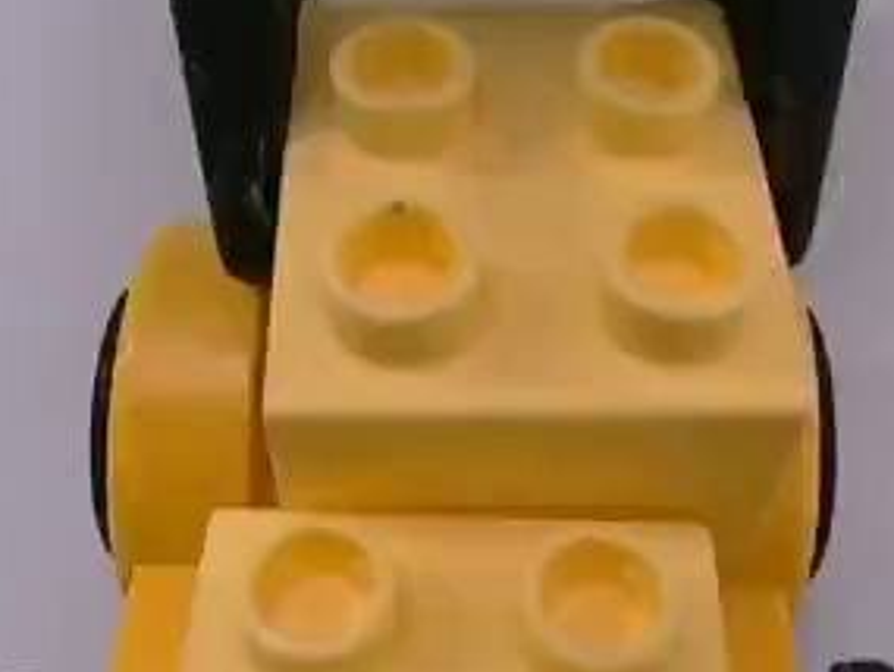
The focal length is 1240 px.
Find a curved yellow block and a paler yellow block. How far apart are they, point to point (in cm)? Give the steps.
Curved yellow block: at (186, 356), depth ≈ 9.3 cm
Paler yellow block: at (537, 309), depth ≈ 7.7 cm
Offset across the image ≈ 2.6 cm
Depth offset = 9.3 − 7.7 = 1.6 cm
Total distance = √(offset across the image² + depth offset²) = √(2.6² + 1.6²) = 3.1 cm
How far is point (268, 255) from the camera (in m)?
0.091
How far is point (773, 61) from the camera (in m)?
0.085
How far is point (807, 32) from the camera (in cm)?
8.5
